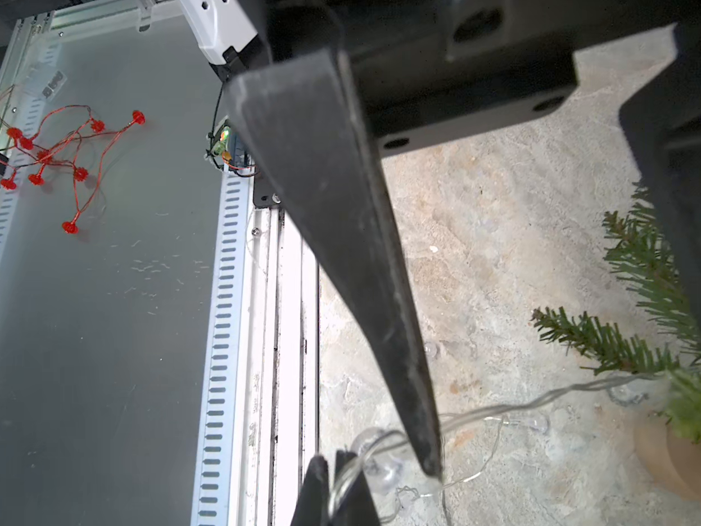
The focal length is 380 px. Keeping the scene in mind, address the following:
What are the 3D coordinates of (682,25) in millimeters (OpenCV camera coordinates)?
(62, -42, 73)

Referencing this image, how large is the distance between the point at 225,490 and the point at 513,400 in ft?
0.971

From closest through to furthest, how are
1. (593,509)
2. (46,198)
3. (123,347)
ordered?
(593,509) → (123,347) → (46,198)

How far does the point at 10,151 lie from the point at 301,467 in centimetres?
66.3

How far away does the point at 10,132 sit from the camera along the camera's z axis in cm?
59.3

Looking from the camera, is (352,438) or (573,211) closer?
(352,438)

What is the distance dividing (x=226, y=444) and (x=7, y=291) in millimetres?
393

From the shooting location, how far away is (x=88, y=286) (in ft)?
1.595

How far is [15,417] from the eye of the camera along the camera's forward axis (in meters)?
0.442

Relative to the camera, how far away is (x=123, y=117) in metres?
0.574

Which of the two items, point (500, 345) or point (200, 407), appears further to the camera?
point (200, 407)

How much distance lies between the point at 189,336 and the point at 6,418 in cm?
24.9

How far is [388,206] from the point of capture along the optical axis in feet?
0.214

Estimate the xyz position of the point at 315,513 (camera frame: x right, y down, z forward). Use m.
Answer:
(-0.007, 0.045, 0.073)

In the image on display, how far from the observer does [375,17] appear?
0.064 m

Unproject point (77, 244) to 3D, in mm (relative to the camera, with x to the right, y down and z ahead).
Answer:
(-383, -24, 511)

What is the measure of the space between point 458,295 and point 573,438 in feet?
0.506

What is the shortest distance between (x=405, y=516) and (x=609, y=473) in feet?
0.591

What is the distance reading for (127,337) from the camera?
1.490 ft

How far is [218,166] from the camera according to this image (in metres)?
0.511

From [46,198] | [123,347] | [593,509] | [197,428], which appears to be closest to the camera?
[593,509]

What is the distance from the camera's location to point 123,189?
528 mm
